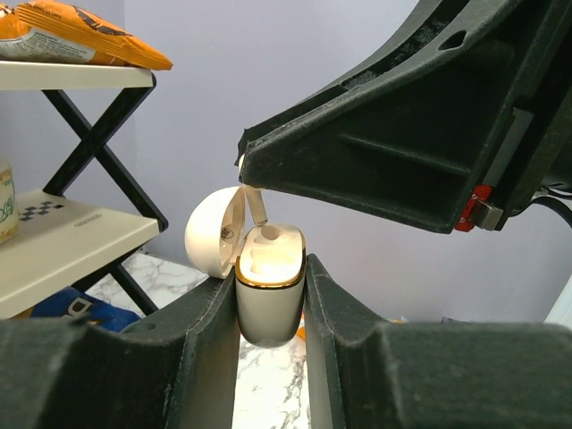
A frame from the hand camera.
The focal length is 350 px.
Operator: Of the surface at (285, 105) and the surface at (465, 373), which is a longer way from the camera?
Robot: The surface at (285, 105).
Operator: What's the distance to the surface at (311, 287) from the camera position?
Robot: 103mm.
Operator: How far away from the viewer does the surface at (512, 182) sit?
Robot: 125mm.
